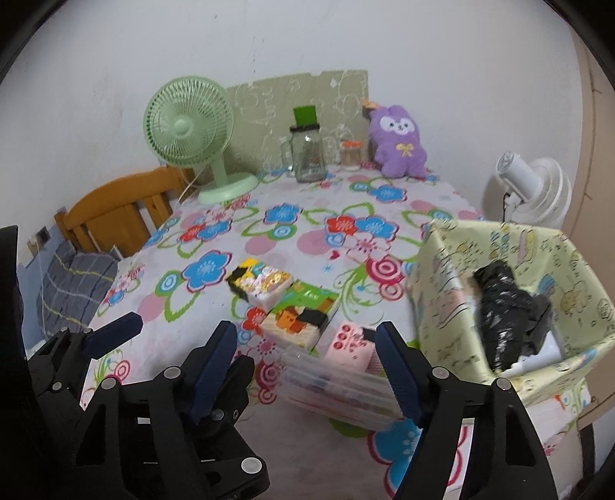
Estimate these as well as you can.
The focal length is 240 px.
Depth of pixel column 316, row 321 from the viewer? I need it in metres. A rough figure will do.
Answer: About 0.21 metres
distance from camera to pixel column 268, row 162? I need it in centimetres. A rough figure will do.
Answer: About 65 centimetres
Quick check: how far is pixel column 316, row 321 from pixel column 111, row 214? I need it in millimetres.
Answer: About 973 millimetres
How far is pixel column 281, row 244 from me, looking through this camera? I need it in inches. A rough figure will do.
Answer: About 14 inches
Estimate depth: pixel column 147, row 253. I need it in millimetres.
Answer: About 409 millimetres
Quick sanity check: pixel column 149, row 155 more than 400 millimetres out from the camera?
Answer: Yes
